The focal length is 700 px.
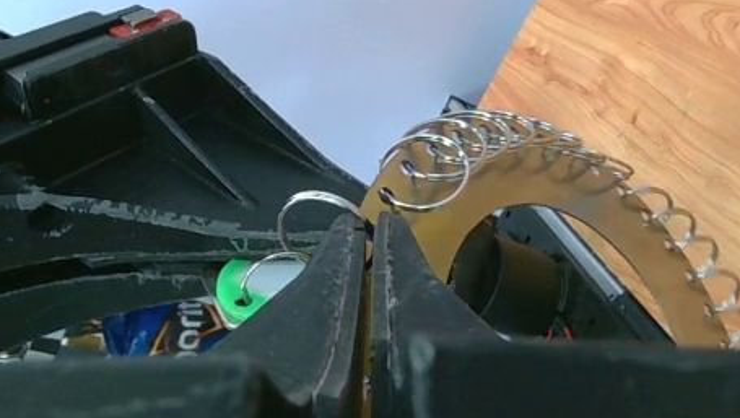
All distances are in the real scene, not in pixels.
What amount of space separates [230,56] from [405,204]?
0.557 meters

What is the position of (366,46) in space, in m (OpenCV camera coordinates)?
(-0.003, -0.165, 0.696)

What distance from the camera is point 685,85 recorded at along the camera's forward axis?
17.38 inches

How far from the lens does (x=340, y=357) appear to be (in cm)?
7.5

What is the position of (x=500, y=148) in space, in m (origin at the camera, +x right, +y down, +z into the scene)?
(0.033, -0.015, 0.174)

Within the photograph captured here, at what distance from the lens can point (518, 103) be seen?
62.1cm

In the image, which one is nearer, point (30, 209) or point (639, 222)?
point (30, 209)

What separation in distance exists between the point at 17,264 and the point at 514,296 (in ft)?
1.109

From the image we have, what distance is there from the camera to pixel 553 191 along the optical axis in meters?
0.178

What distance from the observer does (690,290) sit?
0.186 meters

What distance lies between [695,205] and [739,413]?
1.356 ft

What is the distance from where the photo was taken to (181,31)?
191 mm

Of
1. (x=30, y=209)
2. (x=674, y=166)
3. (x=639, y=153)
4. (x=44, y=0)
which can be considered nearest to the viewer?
(x=30, y=209)

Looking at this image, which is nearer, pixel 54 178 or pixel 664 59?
pixel 54 178

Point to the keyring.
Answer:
[599,194]

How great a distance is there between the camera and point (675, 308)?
0.614 feet

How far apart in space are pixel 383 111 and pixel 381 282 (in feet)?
2.106

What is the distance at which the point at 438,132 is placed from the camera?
0.176 metres
